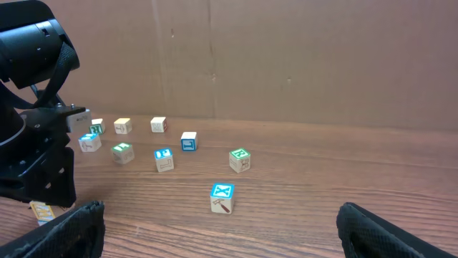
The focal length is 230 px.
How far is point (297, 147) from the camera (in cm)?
49.4
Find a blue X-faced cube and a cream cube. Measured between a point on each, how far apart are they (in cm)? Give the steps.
Blue X-faced cube: pixel (189, 135), depth ≈ 49.3 cm
Cream cube: pixel (222, 194), depth ≈ 32.5 cm
Gap in the image plane ≈ 10.5 cm
Depth gap = 49.3 - 32.5 = 16.8 cm
Total distance = √(gap in the image plane² + depth gap²) = √(10.5² + 16.8²) = 19.8 cm
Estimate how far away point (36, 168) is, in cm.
22.5
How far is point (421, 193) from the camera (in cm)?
36.0
